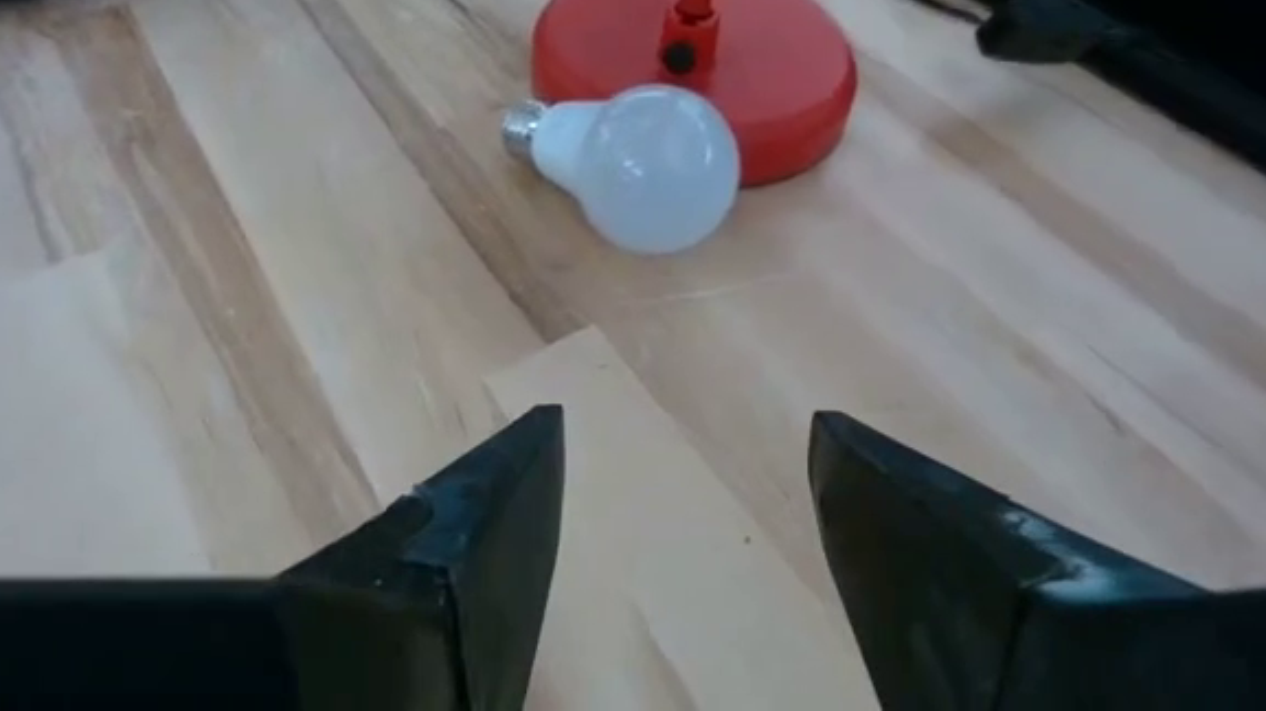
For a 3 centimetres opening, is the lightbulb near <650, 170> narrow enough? No.
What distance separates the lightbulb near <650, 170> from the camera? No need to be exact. ~23 centimetres.
